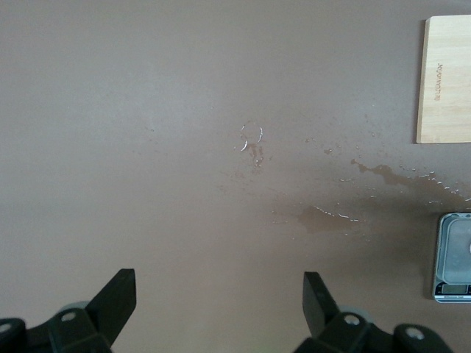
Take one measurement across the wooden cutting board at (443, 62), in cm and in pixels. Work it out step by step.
Actual span ≈ 23.8 cm
Edge pixels: (443, 16), (443, 142)
Span in pixels = 142 - 16 = 126 px
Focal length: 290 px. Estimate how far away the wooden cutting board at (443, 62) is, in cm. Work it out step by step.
Depth = focal length · actual span / span in pixels = 290 · 23.8 / 126 = 54.8 cm
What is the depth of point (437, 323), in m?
0.65
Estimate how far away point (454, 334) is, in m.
0.66
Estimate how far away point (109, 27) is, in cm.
55.9
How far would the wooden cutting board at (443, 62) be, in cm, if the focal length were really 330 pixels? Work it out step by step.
Depth = focal length · actual span / span in pixels = 330 · 23.8 / 126 = 62.3 cm
